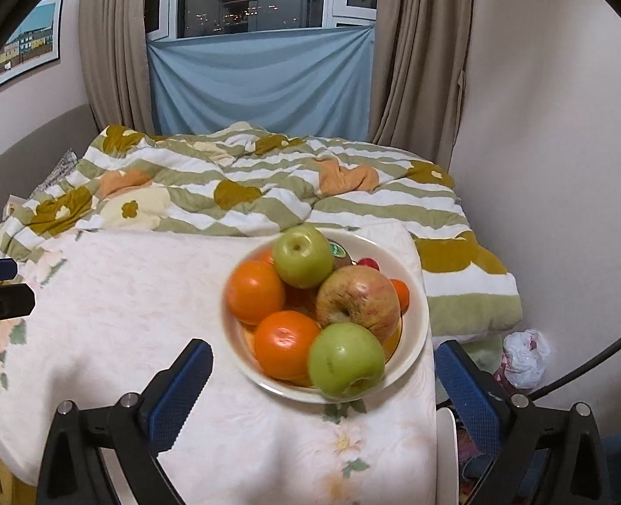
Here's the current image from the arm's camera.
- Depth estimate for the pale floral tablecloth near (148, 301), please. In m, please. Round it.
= 0.27
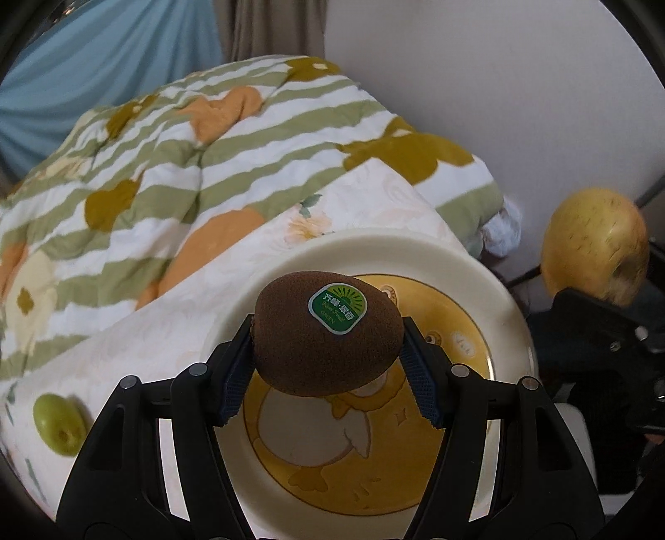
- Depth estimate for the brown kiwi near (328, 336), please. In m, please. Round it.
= 0.08
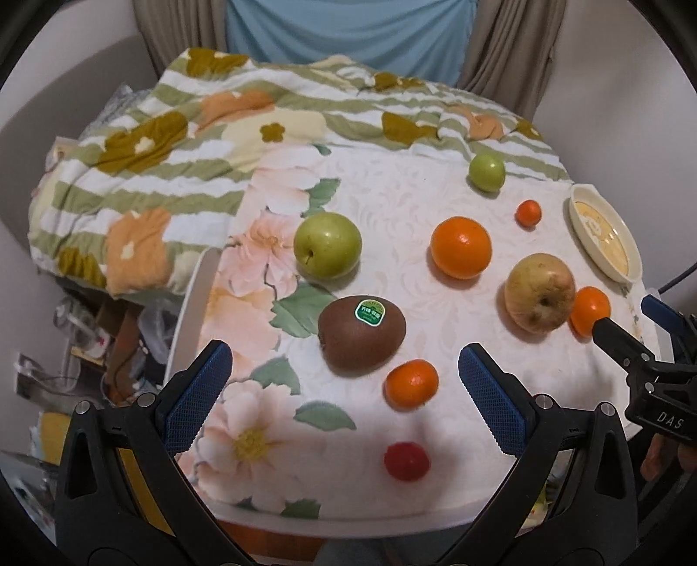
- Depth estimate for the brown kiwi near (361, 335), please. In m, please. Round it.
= 0.17
